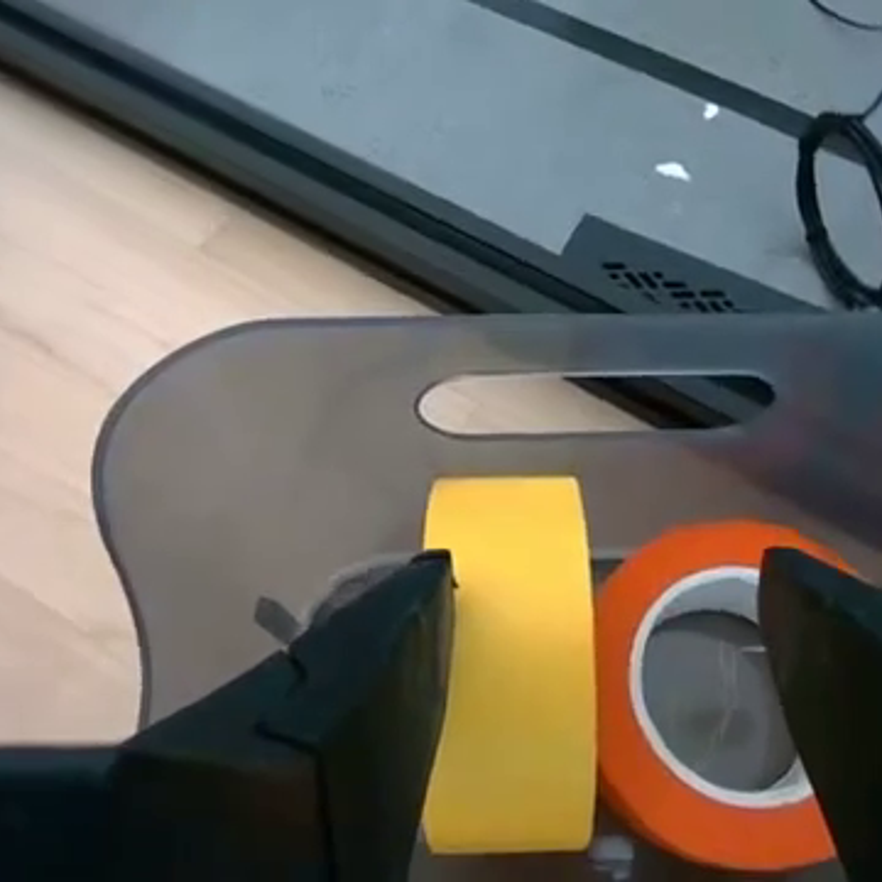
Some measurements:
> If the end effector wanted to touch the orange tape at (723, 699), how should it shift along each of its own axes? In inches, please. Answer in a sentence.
In the end effector's own frame, reaching the orange tape at (723, 699) takes a move of 1 in right, 2 in down and 1 in forward.
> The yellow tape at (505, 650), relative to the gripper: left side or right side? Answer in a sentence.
Measured against the claw, the yellow tape at (505, 650) lies left.
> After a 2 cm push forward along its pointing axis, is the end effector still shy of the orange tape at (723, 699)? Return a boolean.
True
